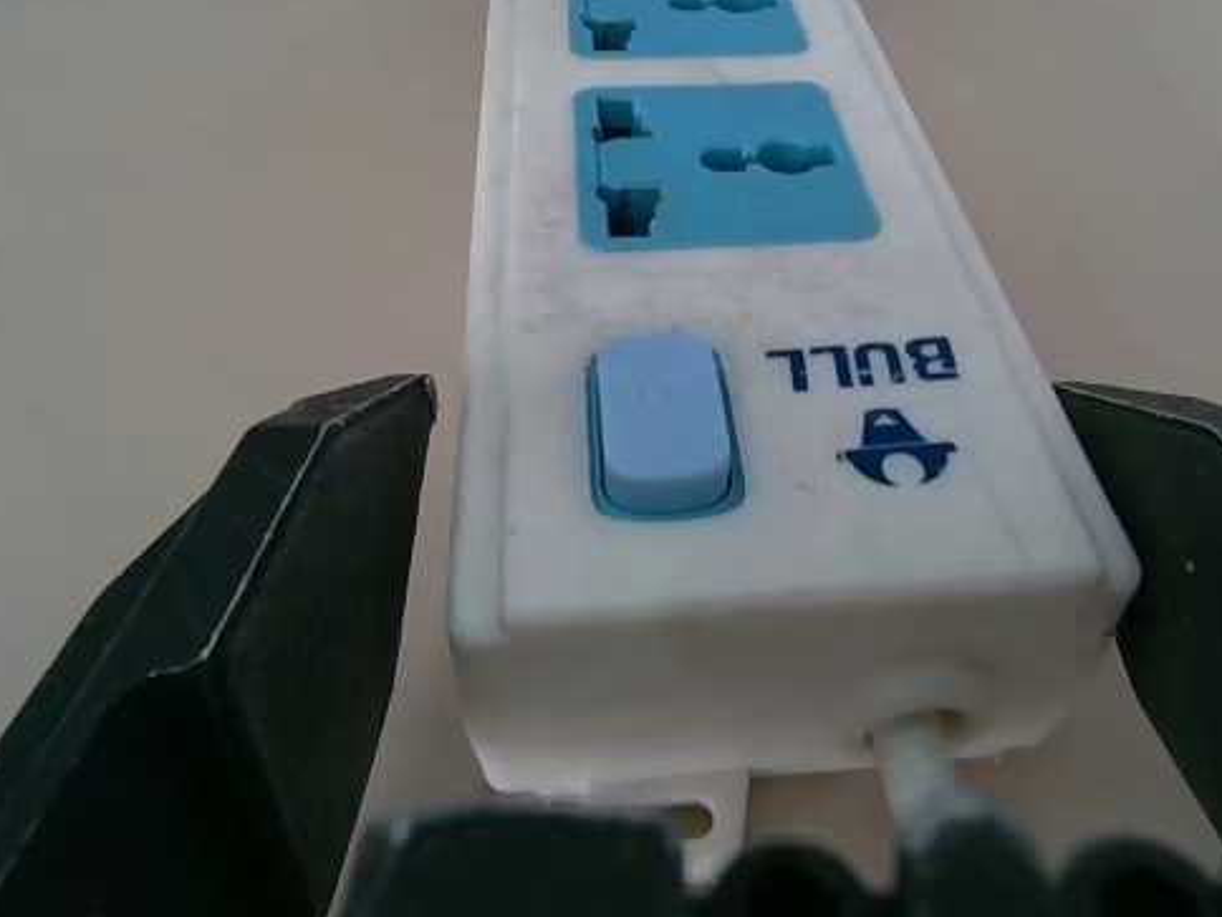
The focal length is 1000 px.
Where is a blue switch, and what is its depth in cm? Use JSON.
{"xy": [662, 440], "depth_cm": 8.1}
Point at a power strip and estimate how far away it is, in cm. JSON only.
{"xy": [781, 501], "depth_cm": 8.1}
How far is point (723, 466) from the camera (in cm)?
8.0
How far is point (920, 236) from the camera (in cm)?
10.6
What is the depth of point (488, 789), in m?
0.108
